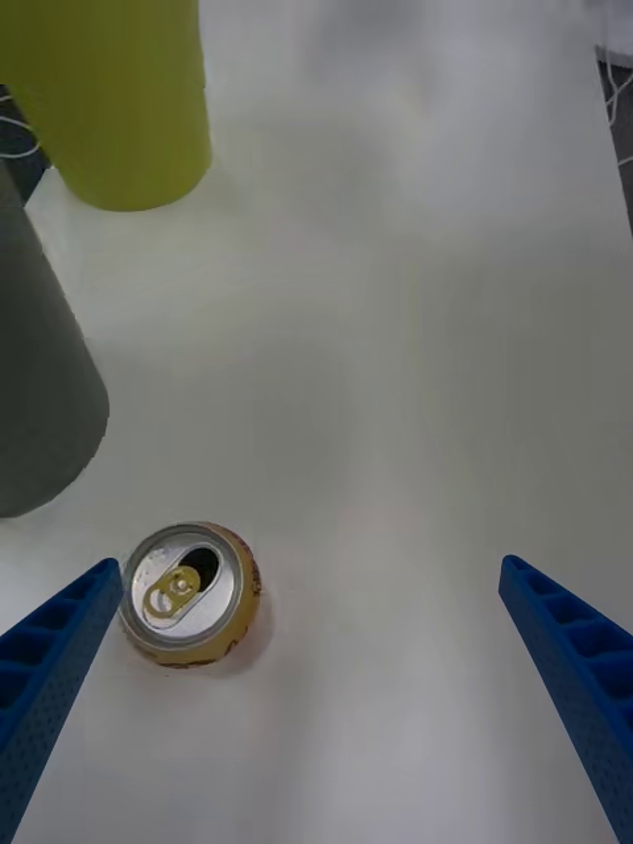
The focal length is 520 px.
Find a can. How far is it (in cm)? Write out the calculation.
Position in the image: (190, 594)
Edges: (182, 666), (198, 523)
Size in the image = √((198 - 182)² + (666 - 523)²) = 144 px
Real size ≈ 6.0 cm
Depth = focal length × real size / size in the image = 520 × 6.0 / 144 = 21.7 cm
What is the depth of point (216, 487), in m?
0.38
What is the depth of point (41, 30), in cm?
35.4
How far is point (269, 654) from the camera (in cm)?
32.4
